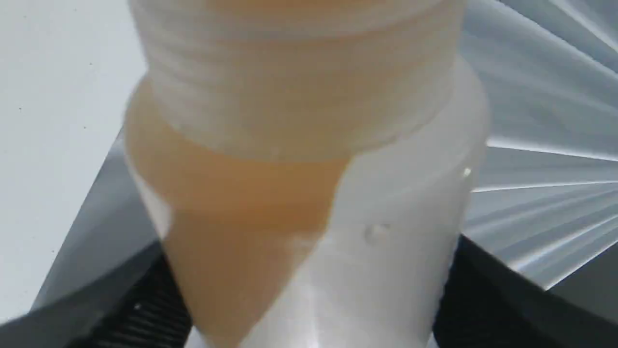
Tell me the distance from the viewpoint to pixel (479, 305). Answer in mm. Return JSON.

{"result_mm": 87}

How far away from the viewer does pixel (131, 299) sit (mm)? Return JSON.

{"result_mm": 78}

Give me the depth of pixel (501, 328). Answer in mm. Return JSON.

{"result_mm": 77}

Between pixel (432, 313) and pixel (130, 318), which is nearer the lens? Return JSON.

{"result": "pixel (130, 318)"}

